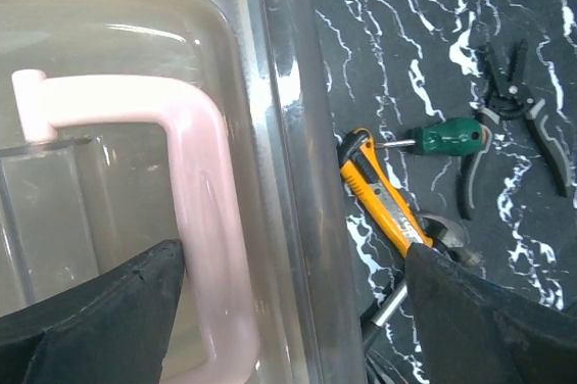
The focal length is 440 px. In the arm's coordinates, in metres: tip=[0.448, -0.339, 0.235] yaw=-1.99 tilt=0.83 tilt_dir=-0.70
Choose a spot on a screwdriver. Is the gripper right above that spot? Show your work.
Screwdriver: at (455, 137)
Spot straight below the gripper: (286, 245)
Error right in the picture: about 0.197 m
Error up in the picture: about 0.049 m
Picture right, in the arm's axes = (cos(yaw), sin(yaw)) = (cos(-1.99), sin(-1.99)) = (-0.407, -0.913)
Picture up, in the arm's axes = (-sin(yaw), cos(yaw)) = (0.913, -0.407)
Move = error right * picture right + error up * picture up = 0.197 * (-0.407, -0.913) + 0.049 * (0.913, -0.407) = (-0.035, -0.200) m
Goal = tip + move = (0.448, -0.339) + (-0.035, -0.200) = (0.413, -0.539) m
Distance to move = sqrt((-0.035)^2 + (-0.200)^2) = 0.203 m
Lined up (within 0.02 m)? 0.203 >= 0.02, so no
